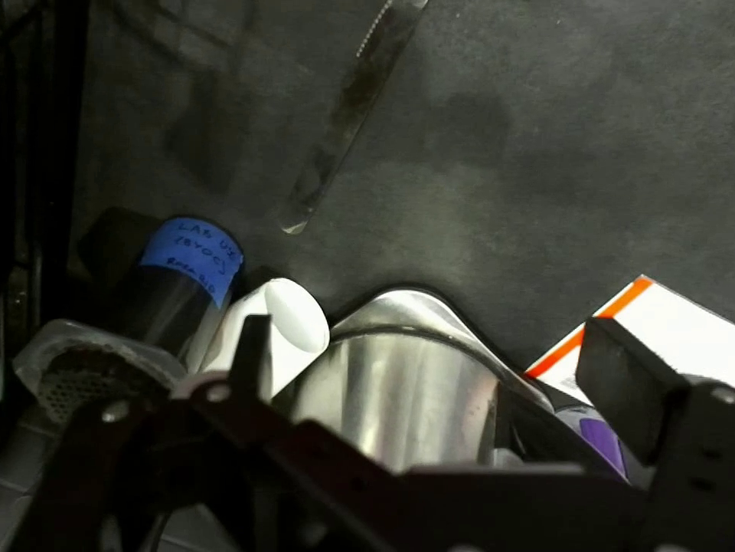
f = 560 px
Roughly how much farther back than the point at column 243, row 75 is the striped card @ column 722, row 346 (millimetres)? Format: JSON
=> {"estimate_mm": 67}
does the point at column 115, row 97 sit further than 100 millimeters away from the lens
Format: JSON
=> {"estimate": true}
Distance from camera: which is greater, the white cup @ column 295, row 321 or the point at column 621, row 131? Format: JSON
=> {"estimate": "white cup @ column 295, row 321"}
The point at column 641, row 149 is further than the point at column 112, row 412 by how much (millimetres)? Format: JSON
=> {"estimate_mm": 178}
Quick one: the point at column 673, row 24 nearer the lens than the steel kettle @ column 409, row 390? Format: JSON
=> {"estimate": true}
